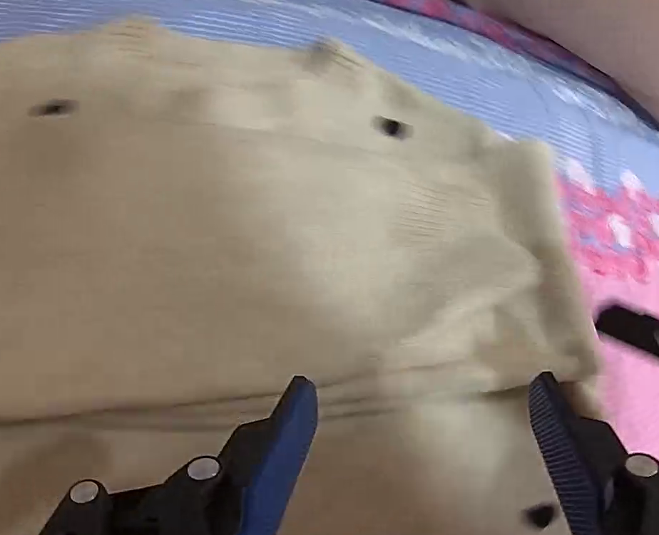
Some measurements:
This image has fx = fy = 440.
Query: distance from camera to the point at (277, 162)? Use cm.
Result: Roughly 24.4 centimeters.
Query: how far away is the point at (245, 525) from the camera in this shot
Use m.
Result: Looks like 0.067 meters.
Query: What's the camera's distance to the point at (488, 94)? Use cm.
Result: Maybe 36.5 centimeters.
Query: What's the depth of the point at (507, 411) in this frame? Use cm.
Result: It's about 22.3 centimeters away.
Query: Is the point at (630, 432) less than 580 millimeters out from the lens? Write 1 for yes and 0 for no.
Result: 1
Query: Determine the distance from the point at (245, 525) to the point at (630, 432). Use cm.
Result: Somewhere around 31.5 centimeters.
